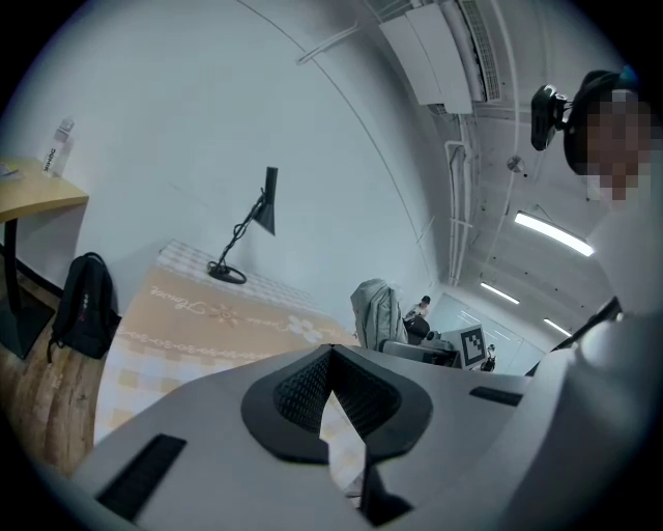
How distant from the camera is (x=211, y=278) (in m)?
0.55

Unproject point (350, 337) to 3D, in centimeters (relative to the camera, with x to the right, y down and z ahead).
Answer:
(11.9, 42.5, 87.4)

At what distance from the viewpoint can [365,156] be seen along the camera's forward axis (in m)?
1.15

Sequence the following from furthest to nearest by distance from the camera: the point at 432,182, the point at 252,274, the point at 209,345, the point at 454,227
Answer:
the point at 454,227
the point at 432,182
the point at 252,274
the point at 209,345

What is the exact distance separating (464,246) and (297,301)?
3.08 metres

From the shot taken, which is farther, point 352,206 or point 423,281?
point 423,281

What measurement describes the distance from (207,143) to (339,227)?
41.67 inches

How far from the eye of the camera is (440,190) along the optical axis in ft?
7.10

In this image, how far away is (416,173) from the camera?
164.0 centimetres

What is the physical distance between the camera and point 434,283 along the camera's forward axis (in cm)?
375.3

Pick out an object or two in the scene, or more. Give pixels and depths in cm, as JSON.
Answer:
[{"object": "umbrella", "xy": [375, 312], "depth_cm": 21.7}]

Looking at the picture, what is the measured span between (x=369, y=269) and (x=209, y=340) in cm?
164.0

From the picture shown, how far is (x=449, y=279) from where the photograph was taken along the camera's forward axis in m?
3.86

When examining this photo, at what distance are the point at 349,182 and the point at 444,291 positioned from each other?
4.65m

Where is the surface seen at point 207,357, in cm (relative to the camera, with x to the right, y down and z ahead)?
(-26.7, 19.9, 26.0)

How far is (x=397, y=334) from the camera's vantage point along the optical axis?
0.702ft

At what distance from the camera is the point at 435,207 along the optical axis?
88.46 inches

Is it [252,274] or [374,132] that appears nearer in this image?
[252,274]
